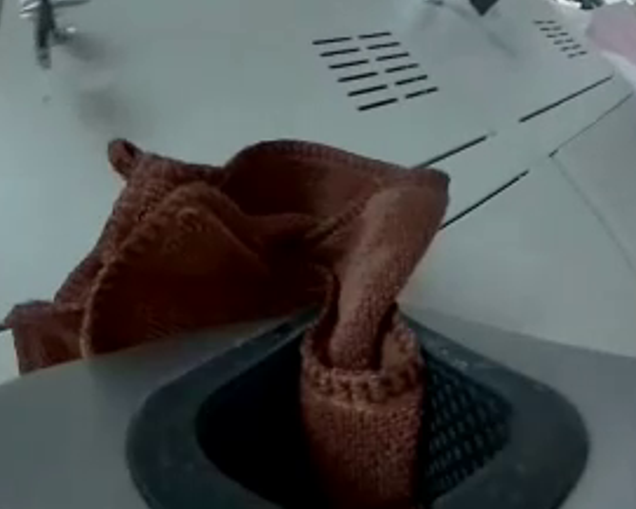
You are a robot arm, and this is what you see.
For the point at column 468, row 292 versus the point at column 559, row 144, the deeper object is the point at column 559, row 144.
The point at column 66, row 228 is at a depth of 0.120 metres.
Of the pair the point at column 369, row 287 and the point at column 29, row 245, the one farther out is the point at column 29, row 245.
